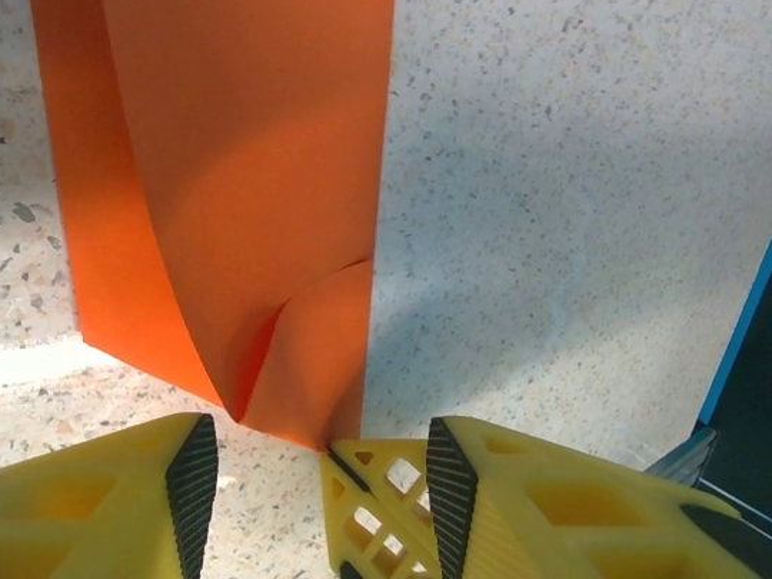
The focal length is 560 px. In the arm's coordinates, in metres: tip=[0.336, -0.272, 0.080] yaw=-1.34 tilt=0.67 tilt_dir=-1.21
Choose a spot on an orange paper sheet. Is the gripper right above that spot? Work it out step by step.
Orange paper sheet: at (215, 25)
Where the gripper would land: (167, 293)
Offset right in the picture: about 0.019 m
Offset up in the picture: about 0.063 m
Picture right, in the arm's axes = (cos(yaw), sin(yaw)) = (cos(-1.34), sin(-1.34)) = (0.229, -0.973)
Picture up, in the arm's axes = (-sin(yaw), cos(yaw)) = (0.973, 0.229)
Move = offset right * picture right + offset up * picture up = 0.019 * (0.229, -0.973) + 0.063 * (0.973, 0.229) = (0.066, -0.004) m
Goal = tip + move = (0.336, -0.272) + (0.066, -0.004) = (0.402, -0.276) m
Length of the move = sqrt(0.066^2 + (-0.004)^2) = 0.066 m
Lined up (within 0.02 m)? 0.066 >= 0.02, so no
